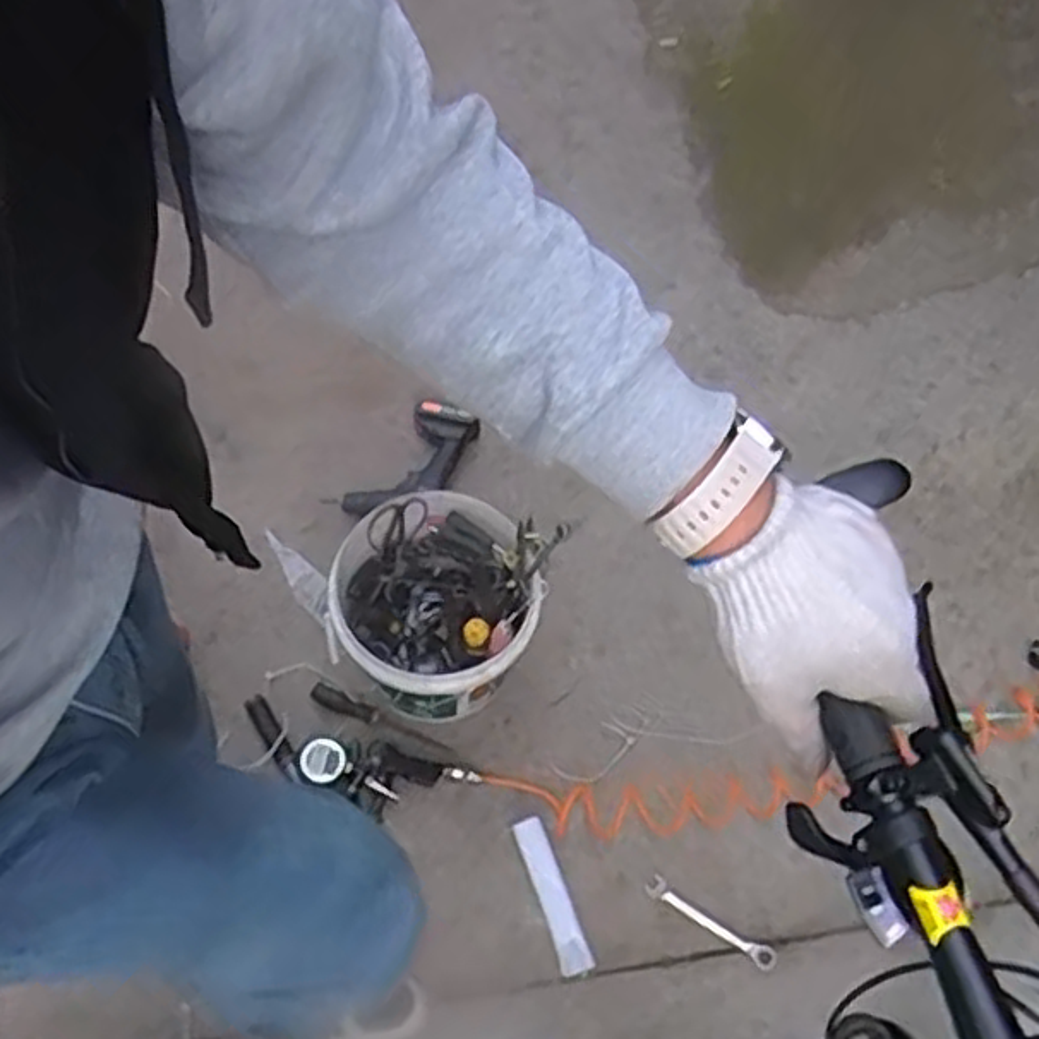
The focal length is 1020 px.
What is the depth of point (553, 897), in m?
1.367
